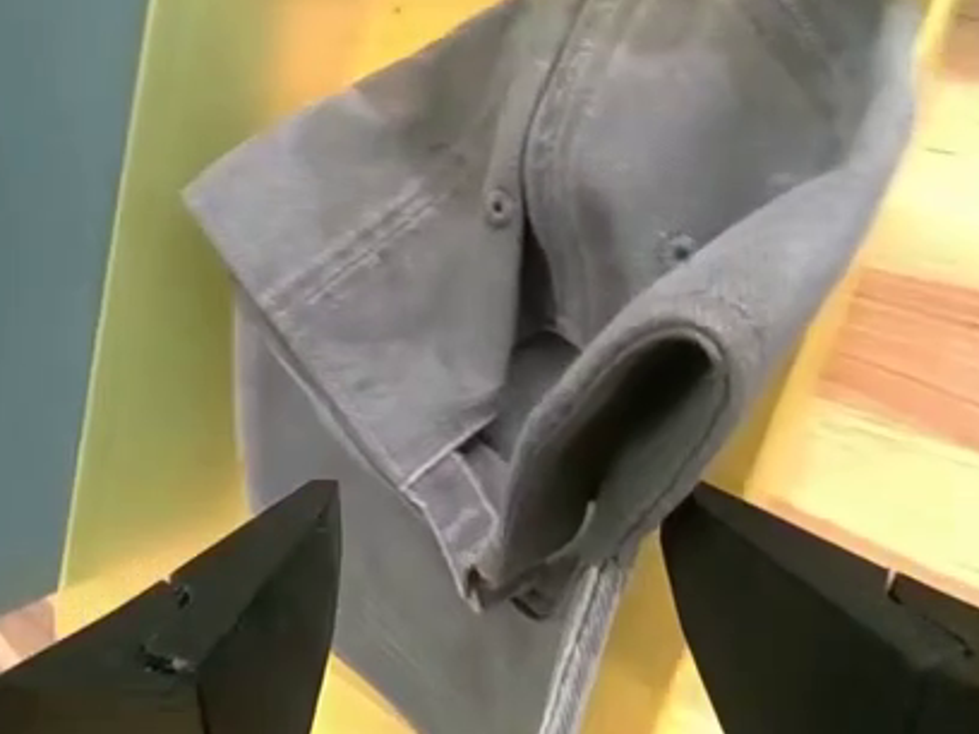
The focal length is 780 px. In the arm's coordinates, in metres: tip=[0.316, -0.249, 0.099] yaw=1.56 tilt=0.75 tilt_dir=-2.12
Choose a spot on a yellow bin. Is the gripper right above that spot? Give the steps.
Yellow bin: pixel (274, 17)
Going straight down, the gripper lands at: (748, 454)
Offset right in the picture ~ -0.127 m
Offset up in the picture ~ 0.128 m
Picture right, in the arm's axes = (cos(yaw), sin(yaw)) = (cos(1.56), sin(1.56)) = (0.011, 1.000)
Picture up, in the arm's axes = (-sin(yaw), cos(yaw)) = (-1.000, 0.011)
Move = offset right * picture right + offset up * picture up = -0.127 * (0.011, 1.000) + 0.128 * (-1.000, 0.011) = (-0.129, -0.126) m
Target = tip + move = (0.316, -0.249) + (-0.129, -0.126) = (0.187, -0.375) m
Length of the move = sqrt((-0.129)**2 + (-0.126)**2) = 0.180 m
Lined up (within 0.02 m)? 0.180 >= 0.02, so no
